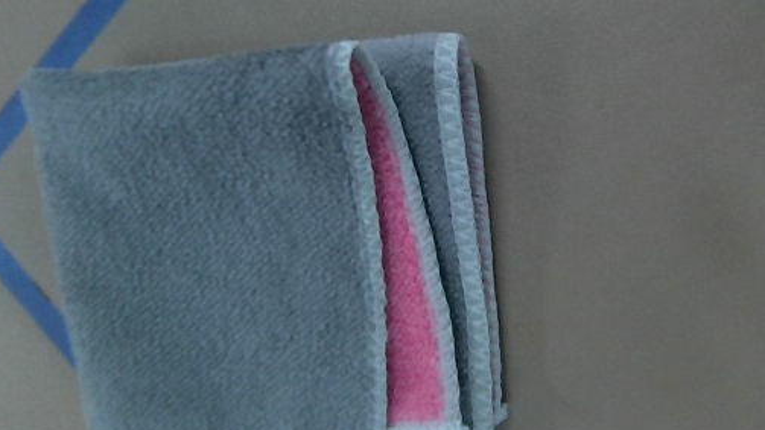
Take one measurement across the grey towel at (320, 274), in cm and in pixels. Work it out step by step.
Physical size ≈ 13.5 cm
Edge pixels: (63, 296), (490, 260)
Size in pixels = √((490 − 63)² + (296 − 260)²) = 429 px
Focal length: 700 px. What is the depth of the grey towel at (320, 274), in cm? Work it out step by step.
Depth = focal length × physical size / size in pixels = 700 × 13.5 / 429 = 22.0 cm
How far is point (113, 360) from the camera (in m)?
0.219
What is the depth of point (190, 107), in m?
0.195
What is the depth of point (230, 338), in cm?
20.9
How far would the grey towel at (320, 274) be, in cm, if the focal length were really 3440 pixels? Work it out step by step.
Depth = focal length × physical size / size in pixels = 3440 × 13.5 / 429 = 108.3 cm
